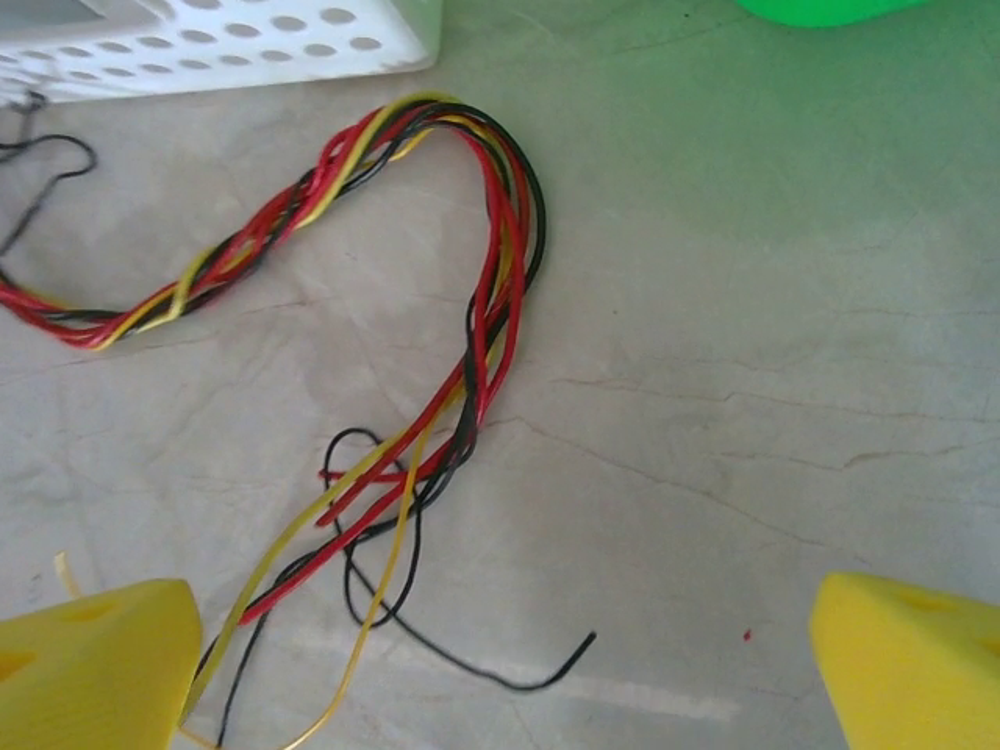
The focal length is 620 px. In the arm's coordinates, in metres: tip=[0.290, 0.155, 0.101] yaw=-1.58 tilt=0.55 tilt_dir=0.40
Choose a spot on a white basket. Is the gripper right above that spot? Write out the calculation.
White basket: pixel (74, 50)
Spot straight below the gripper: (573, 507)
Error right in the image ≈ -0.140 m
Error up in the image ≈ 0.136 m
Image right, in the arm's axes = (cos(yaw), sin(yaw)) = (cos(-1.58), sin(-1.58)) = (-0.009, -1.000)
Image up, in the arm's axes = (-sin(yaw), cos(yaw)) = (1.000, -0.009)
Move = error right × image right + error up × image up = -0.140 × (-0.009, -1.000) + 0.136 × (1.000, -0.009) = (0.137, 0.139) m
Target = tip + move = (0.290, 0.155) + (0.137, 0.139) = (0.427, 0.294) m
Distance to move = √(0.137² + 0.139²) = 0.195 m
Lined up (within 0.02 m)? 0.195 ≥ 0.02, so no
